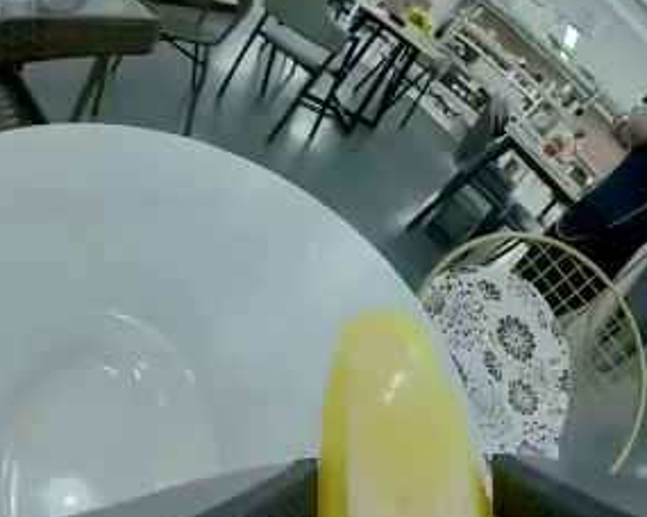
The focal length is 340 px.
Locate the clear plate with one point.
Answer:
[12,400]

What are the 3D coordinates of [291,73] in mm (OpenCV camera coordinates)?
(-278, -1408, 2529)

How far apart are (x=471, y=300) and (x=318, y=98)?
2099mm

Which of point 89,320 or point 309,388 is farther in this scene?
point 309,388

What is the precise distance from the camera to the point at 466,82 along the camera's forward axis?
3.870 metres

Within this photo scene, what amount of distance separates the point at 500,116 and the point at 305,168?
41.03 inches

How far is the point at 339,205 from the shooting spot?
173.8 cm

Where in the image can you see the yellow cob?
(396, 490)

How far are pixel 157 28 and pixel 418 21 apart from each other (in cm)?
184.2

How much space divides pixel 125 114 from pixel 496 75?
3950 millimetres

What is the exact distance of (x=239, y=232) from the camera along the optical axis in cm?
30.2

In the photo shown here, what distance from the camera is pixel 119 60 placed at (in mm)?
1496

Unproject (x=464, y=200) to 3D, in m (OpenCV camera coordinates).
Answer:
(0.823, -0.360, 1.918)

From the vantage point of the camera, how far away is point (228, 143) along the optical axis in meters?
1.598

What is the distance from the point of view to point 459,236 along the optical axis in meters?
1.933

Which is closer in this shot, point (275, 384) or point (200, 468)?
point (200, 468)

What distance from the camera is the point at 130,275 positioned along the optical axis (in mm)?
229

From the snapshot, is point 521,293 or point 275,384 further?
point 521,293

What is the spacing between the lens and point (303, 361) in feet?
0.804
